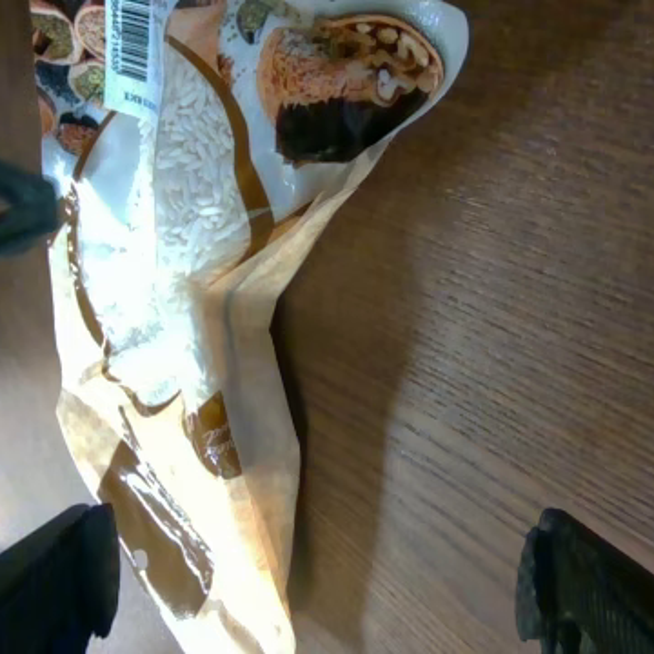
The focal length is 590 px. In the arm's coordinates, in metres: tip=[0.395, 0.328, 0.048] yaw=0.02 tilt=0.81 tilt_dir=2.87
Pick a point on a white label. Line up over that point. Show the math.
White label: pixel (138, 42)
Spot straight below the gripper: (481, 445)
Error right in the picture ≈ -0.101 m
Error up in the picture ≈ 0.097 m
Picture right, in the arm's axes = (cos(yaw), sin(yaw)) = (cos(0.02), sin(0.02)) = (1.000, 0.020)
Picture up, in the arm's axes = (-sin(yaw), cos(yaw)) = (-0.020, 1.000)
Move = error right × picture right + error up × picture up = -0.101 × (1.000, 0.020) + 0.097 × (-0.020, 1.000) = (-0.103, 0.095) m
New position = tip + move = (0.395, 0.328) + (-0.103, 0.095) = (0.292, 0.423) m
Distance to move = √((-0.103)² + 0.095²) = 0.140 m
Lined up to begin with (within 0.02 m)? 0.140 ≥ 0.02, so no
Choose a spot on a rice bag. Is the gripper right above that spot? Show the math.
Rice bag: pixel (227, 109)
Spot straight below the gripper: (481, 445)
Error right in the picture ≈ -0.048 m
Error up in the picture ≈ 0.073 m
Picture right, in the arm's axes = (cos(yaw), sin(yaw)) = (cos(0.02), sin(0.02)) = (1.000, 0.020)
Picture up, in the arm's axes = (-sin(yaw), cos(yaw)) = (-0.020, 1.000)
Move = error right × picture right + error up × picture up = -0.048 × (1.000, 0.020) + 0.073 × (-0.020, 1.000) = (-0.049, 0.072) m
New position = tip + move = (0.395, 0.328) + (-0.049, 0.072) = (0.346, 0.400) m
Distance to move = √((-0.049)² + 0.072²) = 0.087 m
Lined up (within 0.02 m)? 0.087 ≥ 0.02, so no
